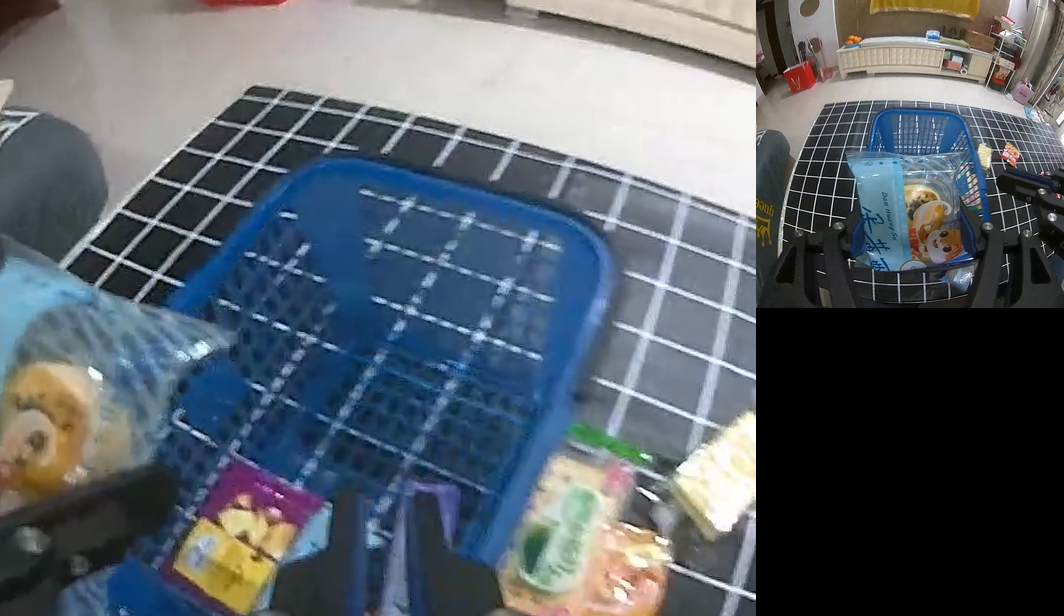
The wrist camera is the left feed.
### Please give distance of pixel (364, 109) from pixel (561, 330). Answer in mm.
Somewhere around 354 mm.

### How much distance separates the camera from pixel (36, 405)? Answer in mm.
It's roughly 131 mm from the lens.

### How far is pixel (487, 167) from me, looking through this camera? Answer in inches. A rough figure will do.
Looks like 20 in.

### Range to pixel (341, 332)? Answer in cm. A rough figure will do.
40 cm.

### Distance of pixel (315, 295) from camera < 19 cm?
no

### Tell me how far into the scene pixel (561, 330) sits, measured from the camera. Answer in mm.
It's 303 mm away.

